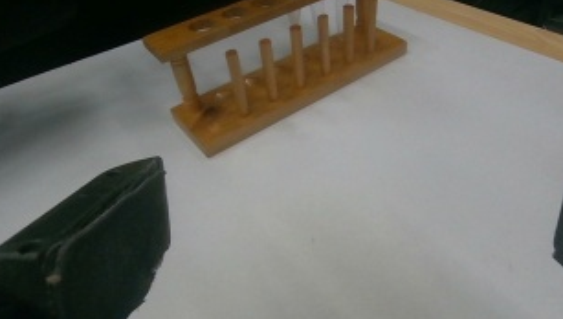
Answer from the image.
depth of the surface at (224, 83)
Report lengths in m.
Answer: 0.414 meters
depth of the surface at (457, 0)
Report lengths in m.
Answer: 1.399 meters
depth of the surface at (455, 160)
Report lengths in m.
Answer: 0.295 meters
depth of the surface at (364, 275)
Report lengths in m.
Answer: 0.238 meters
